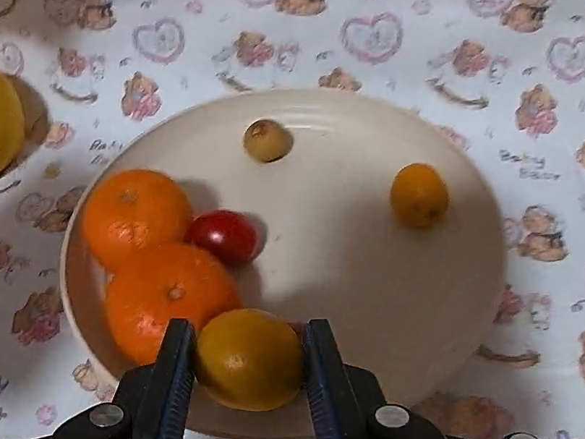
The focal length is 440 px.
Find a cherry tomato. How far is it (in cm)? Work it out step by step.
Position in the image: (222, 233)
Edges: (196, 217), (257, 253)
Size in the image = √((257 − 196)² + (253 − 217)²) = 71 px
Real size ≈ 3.0 cm
Depth = focal length × real size ÷ size in the image = 440 × 3.0 ÷ 71 = 18.6 cm
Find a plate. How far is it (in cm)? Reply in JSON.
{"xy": [407, 301], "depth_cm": 17.3}
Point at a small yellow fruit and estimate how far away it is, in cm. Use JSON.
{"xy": [419, 197], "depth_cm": 18.6}
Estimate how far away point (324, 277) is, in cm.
18.9
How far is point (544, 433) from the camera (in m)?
0.127
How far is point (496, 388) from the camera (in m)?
0.145
